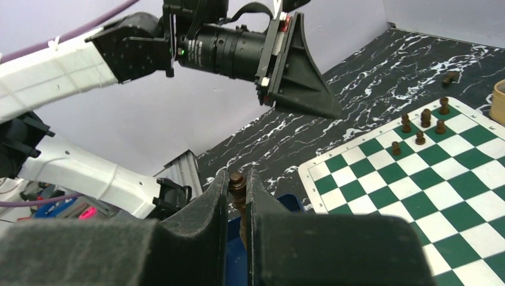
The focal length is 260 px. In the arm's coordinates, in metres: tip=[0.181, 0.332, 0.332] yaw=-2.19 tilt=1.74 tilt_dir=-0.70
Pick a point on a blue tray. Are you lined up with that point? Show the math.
Blue tray: at (236, 245)
Spot straight below the gripper: below the picture
Gap right in the picture ≈ -0.180 m
Gap up in the picture ≈ 0.156 m
Picture right, in the arm's axes = (cos(yaw), sin(yaw)) = (cos(-2.19), sin(-2.19)) = (-0.580, -0.814)
Picture up, in the arm's axes = (-sin(yaw), cos(yaw)) = (0.814, -0.580)
Move = gap right * picture right + gap up * picture up = -0.180 * (-0.580, -0.814) + 0.156 * (0.814, -0.580) = (0.231, 0.056) m
New position = tip + move = (0.181, 0.332) + (0.231, 0.056) = (0.412, 0.388) m
Distance to move = sqrt(0.231^2 + 0.056^2) = 0.238 m
Lined up (within 0.02 m)? 0.238 >= 0.02, so no
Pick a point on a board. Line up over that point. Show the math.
Board: at (435, 186)
Spot straight below the gripper: below the picture
Gap right in the picture ≈ 0.176 m
Gap up in the picture ≈ 0.162 m
Picture right, in the arm's axes = (cos(yaw), sin(yaw)) = (cos(-2.19), sin(-2.19)) = (-0.580, -0.814)
Picture up, in the arm's axes = (-sin(yaw), cos(yaw)) = (0.814, -0.580)
Move = gap right * picture right + gap up * picture up = 0.176 * (-0.580, -0.814) + 0.162 * (0.814, -0.580) = (0.030, -0.237) m
New position = tip + move = (0.181, 0.332) + (0.030, -0.237) = (0.211, 0.095) m
Distance to move = sqrt(0.030^2 + (-0.237)^2) = 0.239 m
Already lined up (within 0.02 m)? 0.239 >= 0.02, so no
